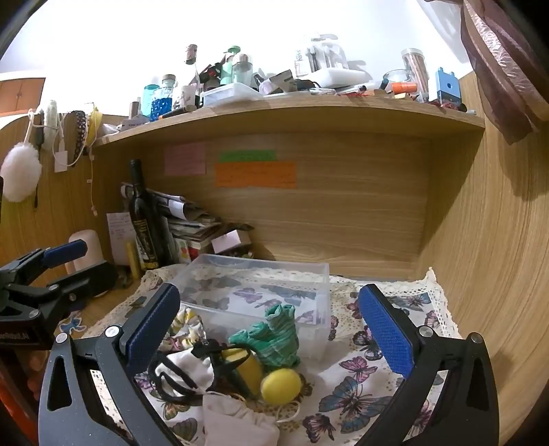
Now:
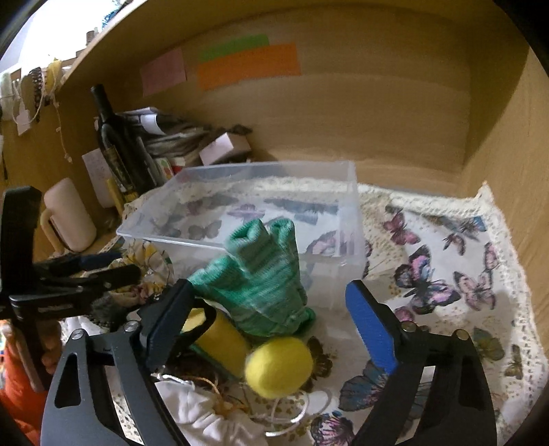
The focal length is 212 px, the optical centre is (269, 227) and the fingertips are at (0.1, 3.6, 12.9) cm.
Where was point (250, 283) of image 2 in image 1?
[274, 335]
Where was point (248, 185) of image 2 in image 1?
[249, 272]
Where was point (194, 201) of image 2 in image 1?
[205, 279]
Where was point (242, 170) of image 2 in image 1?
[245, 261]
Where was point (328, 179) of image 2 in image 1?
[309, 272]
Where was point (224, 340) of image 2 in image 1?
[251, 368]
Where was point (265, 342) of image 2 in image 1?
[275, 370]
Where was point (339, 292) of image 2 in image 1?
[315, 346]
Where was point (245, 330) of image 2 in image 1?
[265, 362]
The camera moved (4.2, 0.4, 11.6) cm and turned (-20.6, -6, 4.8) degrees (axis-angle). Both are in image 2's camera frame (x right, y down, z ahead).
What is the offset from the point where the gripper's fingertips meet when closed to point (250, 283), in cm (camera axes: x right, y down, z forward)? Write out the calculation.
In image 1: (274, 335)
Lens distortion: small
Without the rotation = (274, 335) rotated by (20.6, 6, -4.8) degrees = (300, 250)
Parallax in x = 300 - 250 = 50 px
Pixels from centre = 300 - 269 = 31 px
Depth = (focal length × move right - pixels from centre × move ahead) / parallax = (212 × 4.2 - 31 × 11.6) / 50 = (890.4 - 359.6) / 50 = 530.8 / 50 = 10.6 cm
Right of the camera = (x - centre x) × depth / focal length = (250 - 269) × 10.6 / 212 = -1.0 cm
Down from the camera = (y - centre y) × depth / focal length = (283 - 227) × 10.6 / 212 = 2.8 cm
From the fingertips = (right, down, depth) - fingertips = (-1.0, 2.8, 10.6) - (0.1, 3.6, 12.9) = (-1.1, -0.8, -2.3) cm
If I closed now, would that point be between the fingertips? maybe
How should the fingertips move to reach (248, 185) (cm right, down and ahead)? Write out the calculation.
In image 1: (249, 272)
Lens distortion: small
Without the rotation = (249, 272) rotated by (20.6, 6, -4.8) degrees = (272, 195)
Parallax in x = 272 - 248 = 24 px
Pixels from centre = 272 - 269 = 3 px
Depth = (focal length × move right - pixels from centre × move ahead) / parallax = (212 × 4.2 - 3 × 11.6) / 24 = (890.4 - 34.8) / 24 = 855.6 / 24 = 35.6 cm
Right of the camera ≈ -3.6 cm
Down from the camera ≈ -7.2 cm
From the fingertips = (right, down, depth) - fingertips = (-3.6, -7.2, 35.6) - (0.1, 3.6, 12.9) = (-3.7, -10.8, 22.7) cm
If I closed now, would that point be between the fingertips? no
